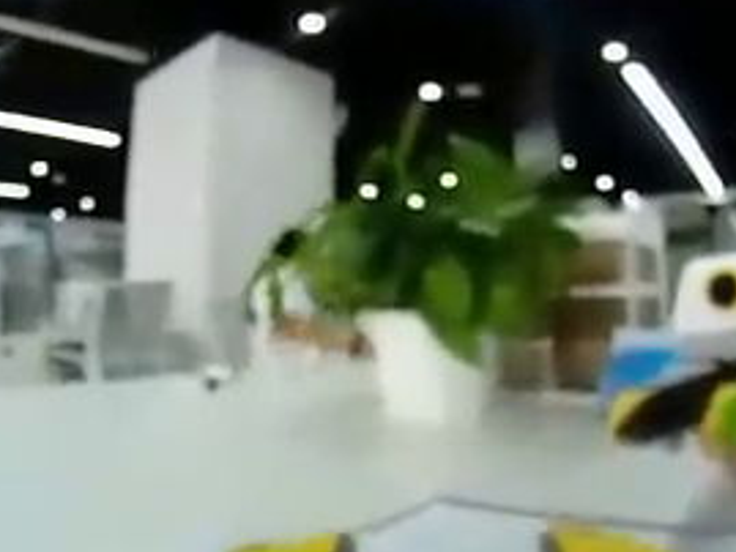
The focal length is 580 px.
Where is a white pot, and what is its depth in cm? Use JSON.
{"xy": [430, 386], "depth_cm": 64.7}
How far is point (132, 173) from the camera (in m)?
3.62
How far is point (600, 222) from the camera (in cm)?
75.2
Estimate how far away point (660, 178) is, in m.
5.38
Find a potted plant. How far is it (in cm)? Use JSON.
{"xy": [450, 247], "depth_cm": 58.4}
